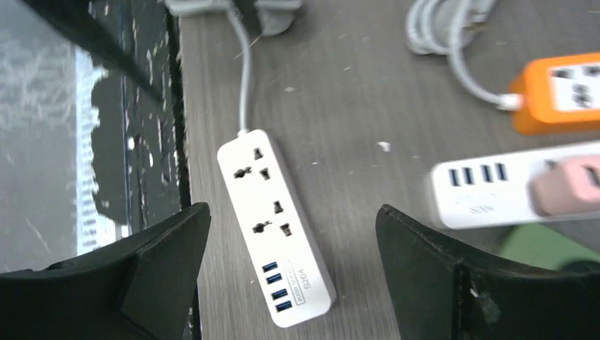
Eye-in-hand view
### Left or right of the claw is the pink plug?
Right.

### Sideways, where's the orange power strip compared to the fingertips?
18.8 centimeters to the right.

